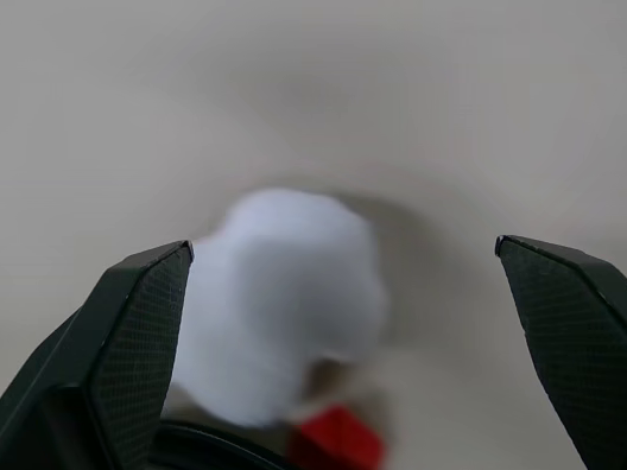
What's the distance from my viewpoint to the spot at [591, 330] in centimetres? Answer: 7.4 centimetres
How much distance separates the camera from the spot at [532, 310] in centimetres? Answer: 9.4 centimetres
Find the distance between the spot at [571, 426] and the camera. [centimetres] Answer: 8.1 centimetres
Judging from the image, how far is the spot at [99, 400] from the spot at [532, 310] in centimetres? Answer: 7.9 centimetres
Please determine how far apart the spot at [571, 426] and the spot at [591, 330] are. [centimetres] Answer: 1.9 centimetres
